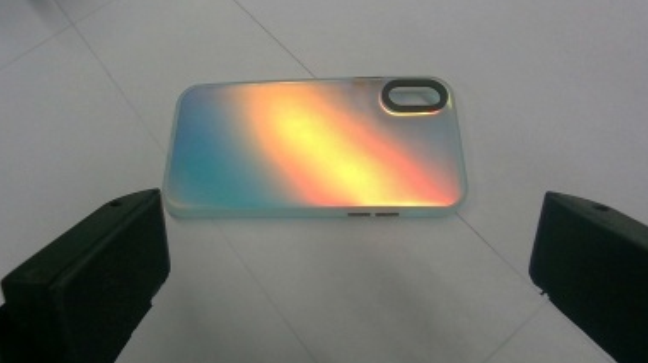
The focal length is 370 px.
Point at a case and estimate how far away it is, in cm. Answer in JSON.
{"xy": [319, 150], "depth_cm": 18.3}
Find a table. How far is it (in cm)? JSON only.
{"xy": [549, 57], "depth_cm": 20.1}
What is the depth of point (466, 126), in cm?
19.1
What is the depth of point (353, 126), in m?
0.186
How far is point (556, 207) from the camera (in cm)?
8.4
